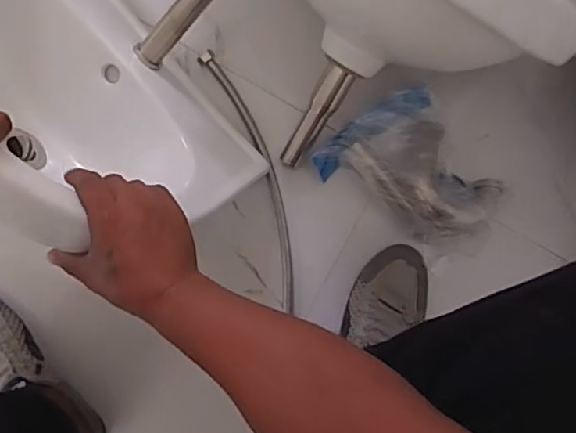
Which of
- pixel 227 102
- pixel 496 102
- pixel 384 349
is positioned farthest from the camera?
pixel 496 102

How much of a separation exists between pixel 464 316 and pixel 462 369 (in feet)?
0.153

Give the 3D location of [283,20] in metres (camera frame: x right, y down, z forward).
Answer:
(-0.008, -0.325, 0.921)

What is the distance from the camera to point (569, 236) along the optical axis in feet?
2.695

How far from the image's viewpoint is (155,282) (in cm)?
45.1

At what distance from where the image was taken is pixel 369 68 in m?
0.668

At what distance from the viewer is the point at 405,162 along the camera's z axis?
29.15 inches

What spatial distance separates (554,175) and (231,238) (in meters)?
0.467

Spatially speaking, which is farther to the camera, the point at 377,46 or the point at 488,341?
the point at 377,46

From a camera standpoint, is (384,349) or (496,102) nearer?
(384,349)

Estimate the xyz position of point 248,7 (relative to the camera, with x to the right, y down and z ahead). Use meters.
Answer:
(-0.063, -0.331, 0.876)

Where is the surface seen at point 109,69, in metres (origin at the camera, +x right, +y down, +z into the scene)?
(-0.211, -0.173, 0.653)

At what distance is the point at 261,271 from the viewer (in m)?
0.762

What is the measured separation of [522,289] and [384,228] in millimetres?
280

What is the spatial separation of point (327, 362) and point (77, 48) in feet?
1.573

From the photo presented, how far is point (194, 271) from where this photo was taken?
0.478m

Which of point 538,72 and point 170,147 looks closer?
point 170,147

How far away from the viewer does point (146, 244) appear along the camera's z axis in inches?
17.77

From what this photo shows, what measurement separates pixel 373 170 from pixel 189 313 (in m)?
0.367

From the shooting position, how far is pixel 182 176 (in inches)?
24.32

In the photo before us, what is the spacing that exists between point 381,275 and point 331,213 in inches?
4.22

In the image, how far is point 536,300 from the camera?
19.25 inches

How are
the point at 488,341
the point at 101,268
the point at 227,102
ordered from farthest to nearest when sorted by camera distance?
1. the point at 227,102
2. the point at 488,341
3. the point at 101,268
